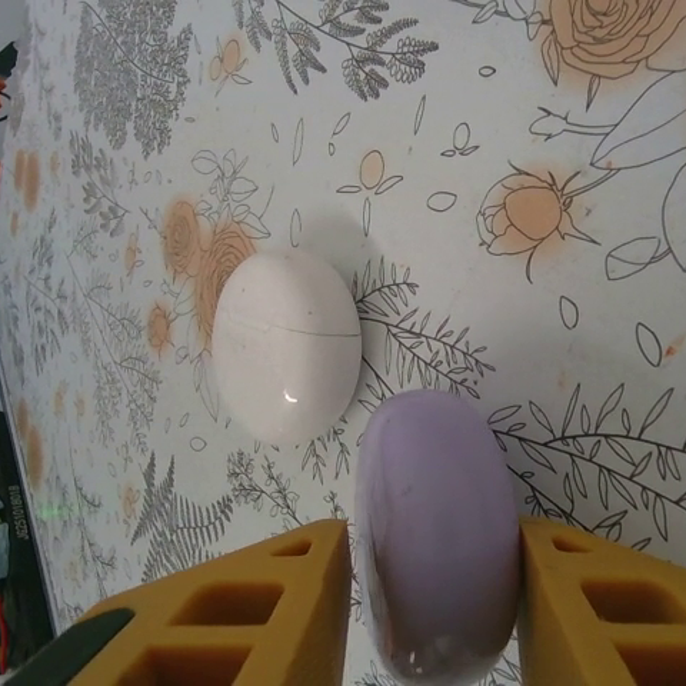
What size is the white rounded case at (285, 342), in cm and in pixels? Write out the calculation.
Real size ≈ 4.6 cm
Edge pixels: (285, 253), (285, 443)
Apparent size = 443 - 253 = 190 px
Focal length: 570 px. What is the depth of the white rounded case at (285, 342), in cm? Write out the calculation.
Distance from the camera = focal length · real size / apparent size = 570 · 4.6 / 190 = 13.8 cm
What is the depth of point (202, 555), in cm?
19.7
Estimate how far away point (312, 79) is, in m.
0.156
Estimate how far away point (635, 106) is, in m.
0.093
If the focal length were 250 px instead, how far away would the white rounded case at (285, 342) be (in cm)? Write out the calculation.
Distance from the camera = focal length · real size / apparent size = 250 · 4.6 / 190 = 6.1 cm
